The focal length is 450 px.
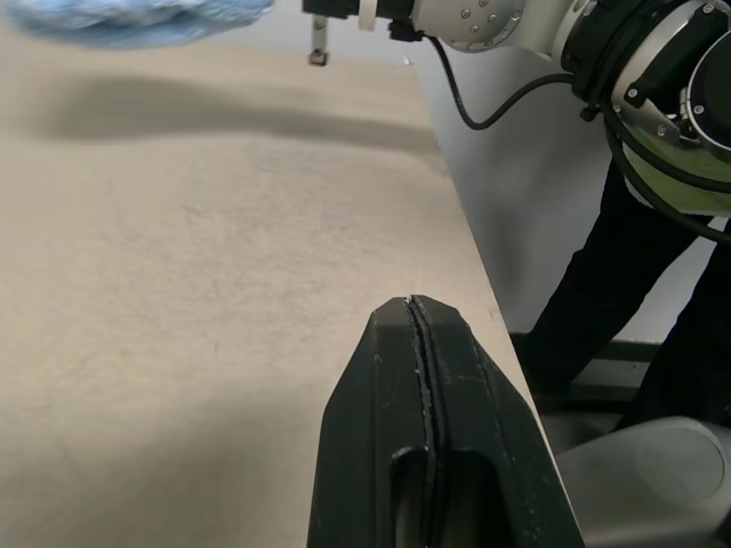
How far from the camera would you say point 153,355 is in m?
0.181

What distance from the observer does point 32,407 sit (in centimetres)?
15.9

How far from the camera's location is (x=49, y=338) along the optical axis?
0.606ft

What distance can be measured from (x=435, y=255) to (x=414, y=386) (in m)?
0.201

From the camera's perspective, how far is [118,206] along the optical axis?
0.266m

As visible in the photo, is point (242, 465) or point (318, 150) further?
point (318, 150)

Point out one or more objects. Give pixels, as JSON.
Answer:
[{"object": "fluffy light-blue terry towel", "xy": [126, 17]}]

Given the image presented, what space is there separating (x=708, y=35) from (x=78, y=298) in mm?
327

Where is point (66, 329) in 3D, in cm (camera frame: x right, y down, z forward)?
(-12.6, 2.3, 18.9)

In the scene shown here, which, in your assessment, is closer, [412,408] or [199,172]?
[412,408]

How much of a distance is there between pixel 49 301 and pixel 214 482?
0.402 feet

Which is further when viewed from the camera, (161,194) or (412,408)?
(161,194)

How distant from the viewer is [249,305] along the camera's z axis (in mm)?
211

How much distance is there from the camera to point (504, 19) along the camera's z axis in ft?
0.879

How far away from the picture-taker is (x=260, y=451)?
6.01 inches

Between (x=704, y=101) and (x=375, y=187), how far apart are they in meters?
0.188

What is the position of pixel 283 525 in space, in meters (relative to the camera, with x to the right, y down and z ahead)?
(-0.024, 0.075, 0.134)

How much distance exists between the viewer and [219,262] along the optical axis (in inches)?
9.22
